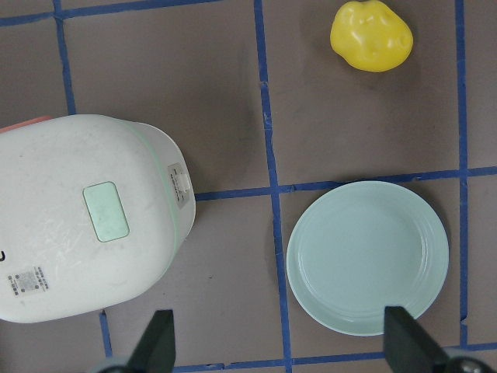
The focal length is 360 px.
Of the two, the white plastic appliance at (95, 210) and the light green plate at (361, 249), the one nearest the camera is the white plastic appliance.
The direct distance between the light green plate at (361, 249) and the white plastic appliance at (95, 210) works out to thirty-three centimetres.
